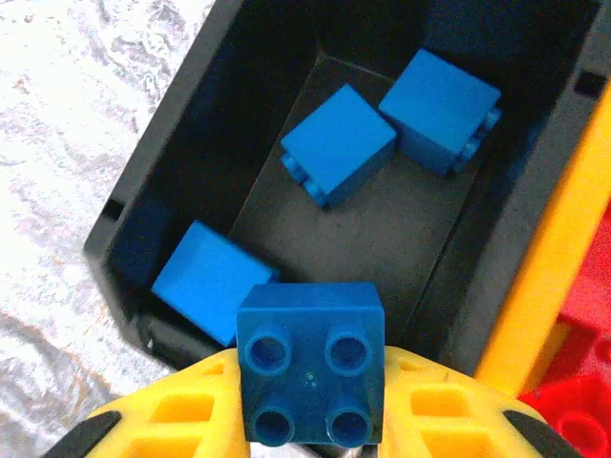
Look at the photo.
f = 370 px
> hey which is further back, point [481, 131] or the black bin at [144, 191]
Point [481, 131].
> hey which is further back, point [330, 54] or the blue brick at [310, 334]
Point [330, 54].
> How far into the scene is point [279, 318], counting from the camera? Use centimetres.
7.7 centimetres.
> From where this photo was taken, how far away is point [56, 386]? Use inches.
7.8 inches.
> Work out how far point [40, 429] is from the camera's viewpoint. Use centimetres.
19.7 centimetres.
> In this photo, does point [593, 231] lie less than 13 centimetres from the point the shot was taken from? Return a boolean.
True
